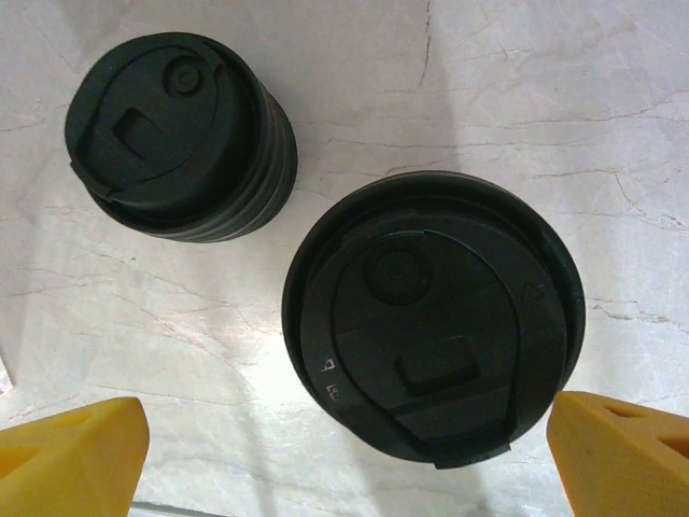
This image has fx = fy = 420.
(1) Tell me which of the spot at pixel (623, 92) and the takeout coffee @ (431, 323) sits nearer to the lens. Use a full sentence.
Solution: Between the takeout coffee @ (431, 323) and the spot at pixel (623, 92), the nearer to the camera turns out to be the takeout coffee @ (431, 323).
(2) Estimate, in the real 3D scene, the distance from the takeout coffee @ (431, 323) to the spot at pixel (635, 345). A rough figure will do. Use a full sentence.
Solution: A straight line from the takeout coffee @ (431, 323) to the spot at pixel (635, 345) would be 17cm long.
(3) What is the depth value of the spot at pixel (16, 108)? A rough figure will do. Use a full sentence.
Solution: The distance from the camera to the spot at pixel (16, 108) is 25cm.
(4) Relative to the camera, is the spot at pixel (243, 150) farther off than the spot at pixel (585, 263)? Answer yes or no.
Solution: No
(5) 40cm — is the spot at pixel (243, 198) closer than that to the camera? Answer yes or no.
Solution: Yes
